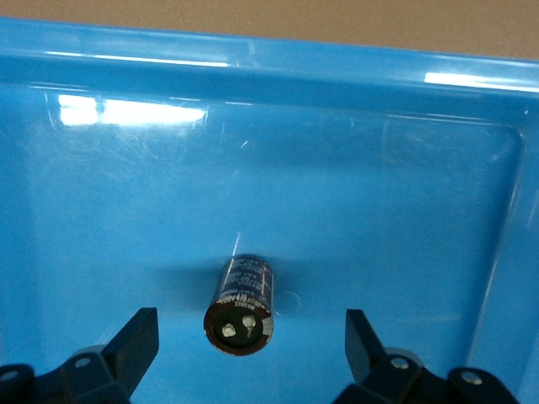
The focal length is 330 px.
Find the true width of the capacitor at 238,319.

Approx. 1.0 inches.

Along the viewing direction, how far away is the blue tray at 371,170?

Approx. 6.7 inches.

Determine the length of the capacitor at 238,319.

Approx. 2.0 inches.

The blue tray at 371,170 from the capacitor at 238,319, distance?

Approx. 3.9 inches.

